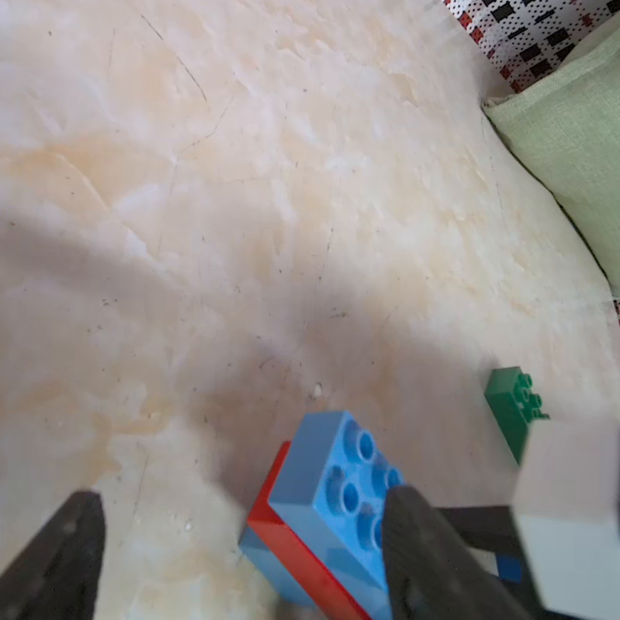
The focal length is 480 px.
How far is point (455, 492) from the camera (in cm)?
28.7
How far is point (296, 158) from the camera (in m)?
0.28
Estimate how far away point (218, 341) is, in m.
0.20
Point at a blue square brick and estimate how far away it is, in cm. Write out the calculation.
Position in the image: (260, 556)
Edges: (241, 534), (304, 606)
Span in pixels = sqrt((304 - 241)^2 + (606 - 534)^2) = 96 px
Real span ≈ 3.6 cm
Depth = focal length * real span / span in pixels = 480 * 3.6 / 96 = 18.0 cm
